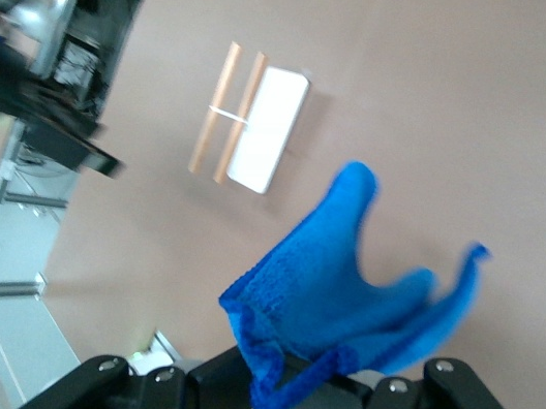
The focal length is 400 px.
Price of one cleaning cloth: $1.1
the depth at the point at (81, 322)? Measure in inches. No need to be exact.
44 in.
Depth of the towel located at (337, 280) from the viewer? Measure in inches. No need to be exact.
7 in.
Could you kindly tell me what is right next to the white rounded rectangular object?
Two wooden sticks
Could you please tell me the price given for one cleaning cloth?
$1.1
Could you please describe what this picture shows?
A robot gripper's camera looks over a plain beige surface, with a crumpled blue cloth at the gripper, a white rounded rectangular object beside two wooden sticks, and dark equipment at the upper left.
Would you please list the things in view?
A blue cloth, two wooden sticks, a white rectangular object, a black gripper, a beige surface and some dark equipment.
